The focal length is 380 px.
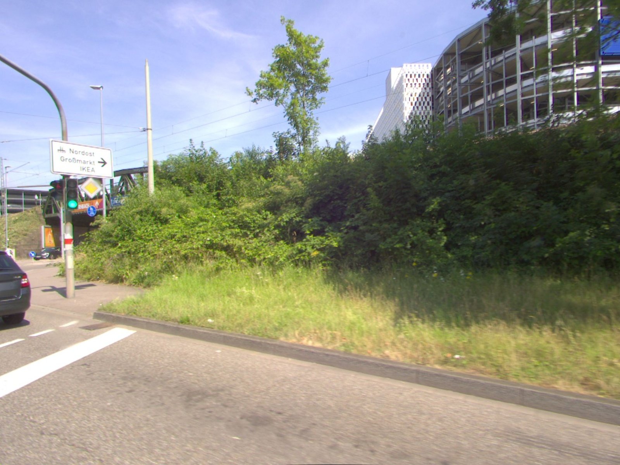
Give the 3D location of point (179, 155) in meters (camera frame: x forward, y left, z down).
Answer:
(25.83, 8.62, -4.89)

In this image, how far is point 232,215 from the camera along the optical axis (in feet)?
48.0

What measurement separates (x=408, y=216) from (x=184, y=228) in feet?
27.3

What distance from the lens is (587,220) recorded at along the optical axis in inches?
352

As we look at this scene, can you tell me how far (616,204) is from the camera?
8.49m

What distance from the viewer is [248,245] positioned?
11878 millimetres

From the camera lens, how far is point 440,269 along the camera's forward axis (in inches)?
351

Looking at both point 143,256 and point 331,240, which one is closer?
point 331,240

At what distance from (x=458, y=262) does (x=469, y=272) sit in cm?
35

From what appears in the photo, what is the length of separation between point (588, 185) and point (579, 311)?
5689 mm

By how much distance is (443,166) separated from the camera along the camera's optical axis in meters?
12.5

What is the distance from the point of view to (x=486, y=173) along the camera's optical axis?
33.2ft

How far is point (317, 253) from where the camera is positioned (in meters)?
9.64

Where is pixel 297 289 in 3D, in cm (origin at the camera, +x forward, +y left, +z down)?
(881, 29, 127)

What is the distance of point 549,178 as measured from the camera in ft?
34.4

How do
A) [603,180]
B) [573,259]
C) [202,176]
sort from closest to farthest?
[573,259] → [603,180] → [202,176]

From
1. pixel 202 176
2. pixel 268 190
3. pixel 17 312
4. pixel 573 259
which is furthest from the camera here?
pixel 202 176

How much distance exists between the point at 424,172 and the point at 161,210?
1171 centimetres

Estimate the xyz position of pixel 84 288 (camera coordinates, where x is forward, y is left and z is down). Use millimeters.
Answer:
(12591, 7233, 1749)

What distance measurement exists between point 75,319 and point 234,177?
12.1 metres

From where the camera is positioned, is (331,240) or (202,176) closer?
(331,240)

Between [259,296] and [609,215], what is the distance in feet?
28.2
